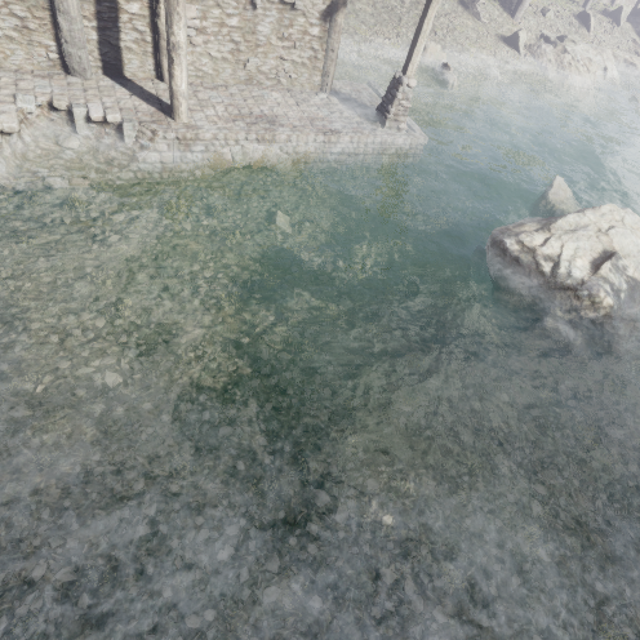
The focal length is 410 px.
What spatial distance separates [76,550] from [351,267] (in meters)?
7.25

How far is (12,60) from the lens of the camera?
10.1m

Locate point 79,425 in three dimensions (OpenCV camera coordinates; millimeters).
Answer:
(-3760, 1632, 6930)

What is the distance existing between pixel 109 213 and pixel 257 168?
4112mm

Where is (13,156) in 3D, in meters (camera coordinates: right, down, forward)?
(-6.85, -3.71, 9.64)

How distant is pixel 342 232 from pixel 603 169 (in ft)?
43.0

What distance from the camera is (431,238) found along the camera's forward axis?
1144 cm

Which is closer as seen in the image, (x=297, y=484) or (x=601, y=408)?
(x=297, y=484)

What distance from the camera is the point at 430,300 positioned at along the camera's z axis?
10003mm

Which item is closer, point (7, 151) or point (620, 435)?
point (620, 435)

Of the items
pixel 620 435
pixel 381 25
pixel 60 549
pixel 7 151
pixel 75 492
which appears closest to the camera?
pixel 60 549

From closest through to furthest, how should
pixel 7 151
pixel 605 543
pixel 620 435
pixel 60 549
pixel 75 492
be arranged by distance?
pixel 60 549 < pixel 75 492 < pixel 605 543 < pixel 620 435 < pixel 7 151

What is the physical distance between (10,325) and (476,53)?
21.4 m

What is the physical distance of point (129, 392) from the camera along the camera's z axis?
738 cm

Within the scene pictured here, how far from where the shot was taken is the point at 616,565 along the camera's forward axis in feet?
22.1

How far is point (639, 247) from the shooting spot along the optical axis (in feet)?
34.9

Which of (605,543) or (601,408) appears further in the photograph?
(601,408)

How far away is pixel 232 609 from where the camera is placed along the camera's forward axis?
5745mm

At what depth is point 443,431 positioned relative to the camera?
7856mm

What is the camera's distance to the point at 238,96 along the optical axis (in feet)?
39.2

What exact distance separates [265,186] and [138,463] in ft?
25.0

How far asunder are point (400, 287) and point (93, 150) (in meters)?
8.27

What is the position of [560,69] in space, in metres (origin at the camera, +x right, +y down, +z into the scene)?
(12.34, -12.86, 19.55)
